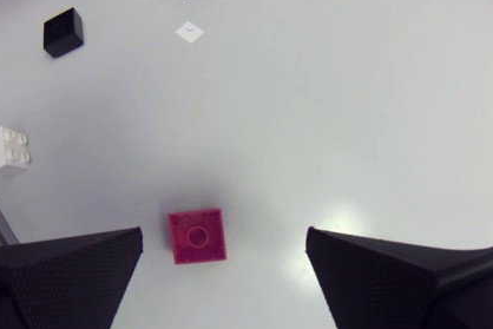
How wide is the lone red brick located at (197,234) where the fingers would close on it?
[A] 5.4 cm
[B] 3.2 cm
B
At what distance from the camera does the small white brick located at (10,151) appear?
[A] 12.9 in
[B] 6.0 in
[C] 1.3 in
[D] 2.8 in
B
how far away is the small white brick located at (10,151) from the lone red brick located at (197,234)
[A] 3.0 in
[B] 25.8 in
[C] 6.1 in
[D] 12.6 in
C
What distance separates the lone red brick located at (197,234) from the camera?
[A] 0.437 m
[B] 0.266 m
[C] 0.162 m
C
